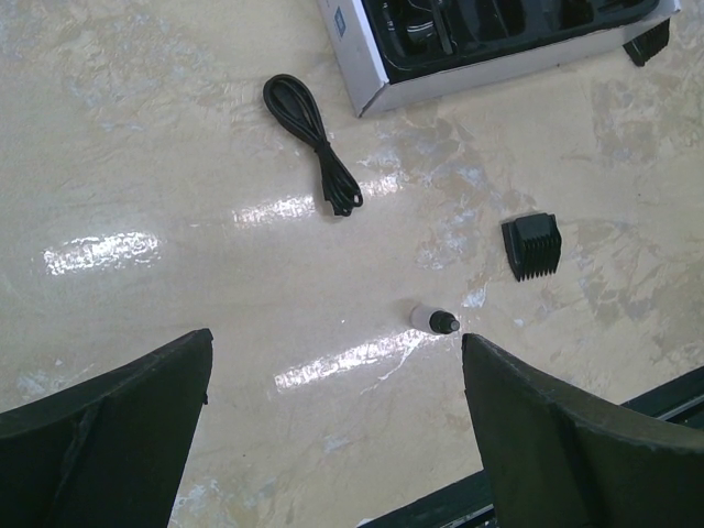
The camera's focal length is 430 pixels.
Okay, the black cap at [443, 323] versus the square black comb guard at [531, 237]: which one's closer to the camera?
the black cap
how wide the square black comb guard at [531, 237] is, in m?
0.049 m
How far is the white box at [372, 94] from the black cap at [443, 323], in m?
0.165 m
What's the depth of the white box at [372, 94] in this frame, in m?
0.288 m
